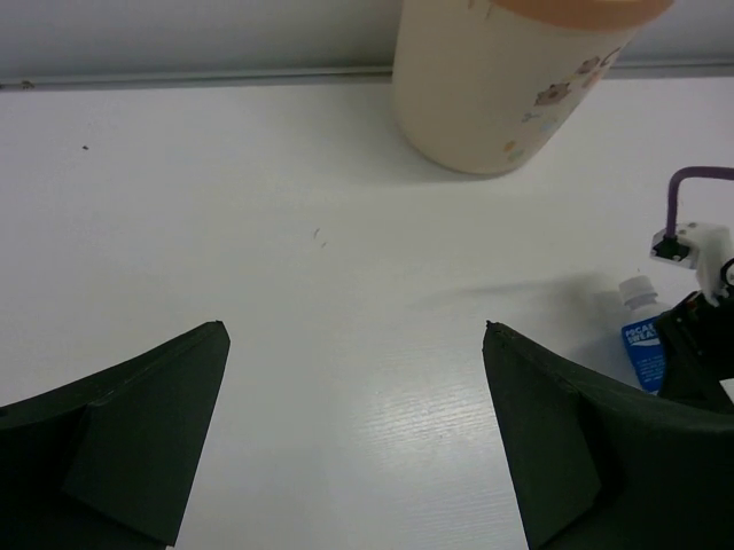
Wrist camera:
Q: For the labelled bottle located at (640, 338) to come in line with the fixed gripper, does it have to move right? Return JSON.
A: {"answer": false}
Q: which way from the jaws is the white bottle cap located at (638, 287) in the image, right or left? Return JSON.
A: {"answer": "right"}
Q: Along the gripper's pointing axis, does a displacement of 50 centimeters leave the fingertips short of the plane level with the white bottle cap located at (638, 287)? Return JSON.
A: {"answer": false}
